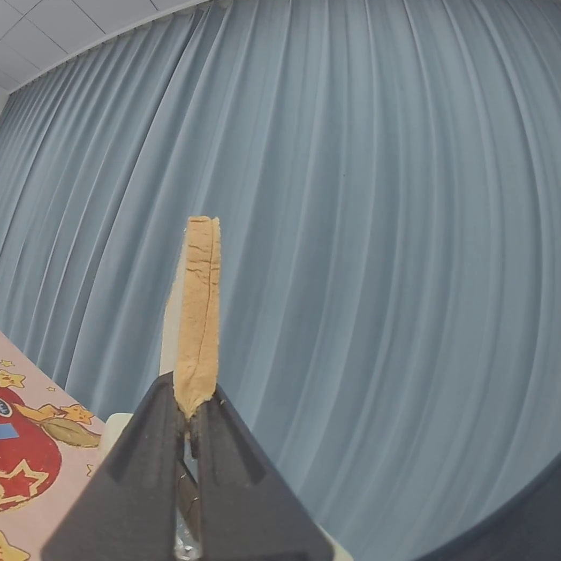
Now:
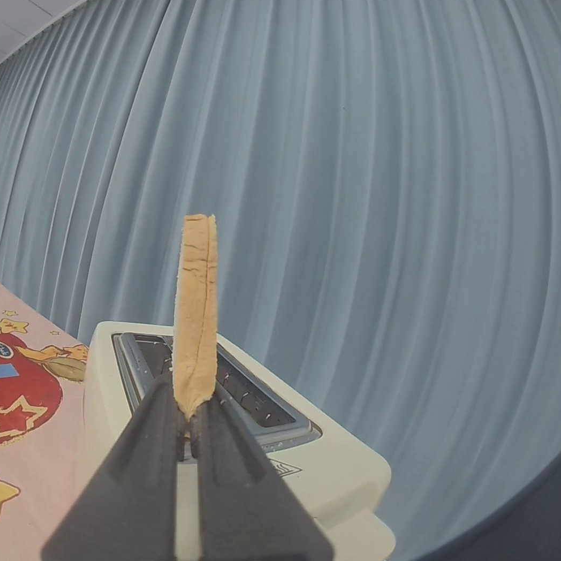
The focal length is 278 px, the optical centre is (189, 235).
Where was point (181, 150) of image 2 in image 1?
[184, 203]
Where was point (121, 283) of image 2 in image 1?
[116, 331]
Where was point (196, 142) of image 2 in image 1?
[200, 198]
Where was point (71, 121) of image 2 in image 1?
[77, 160]
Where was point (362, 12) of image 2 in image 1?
[367, 77]
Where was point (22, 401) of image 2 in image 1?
[24, 465]
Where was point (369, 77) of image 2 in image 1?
[371, 144]
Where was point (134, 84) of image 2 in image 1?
[142, 132]
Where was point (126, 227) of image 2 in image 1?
[124, 275]
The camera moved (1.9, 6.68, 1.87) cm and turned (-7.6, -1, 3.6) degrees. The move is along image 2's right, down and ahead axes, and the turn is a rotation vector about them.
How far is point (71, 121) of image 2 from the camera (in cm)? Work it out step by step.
In image 1: (77, 160)
Lens distortion: too large to triangulate
Depth by eye ≈ 157.2 cm
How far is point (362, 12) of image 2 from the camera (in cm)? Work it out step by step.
In image 1: (367, 77)
Lens distortion: too large to triangulate
Depth by eye ≈ 77.6 cm
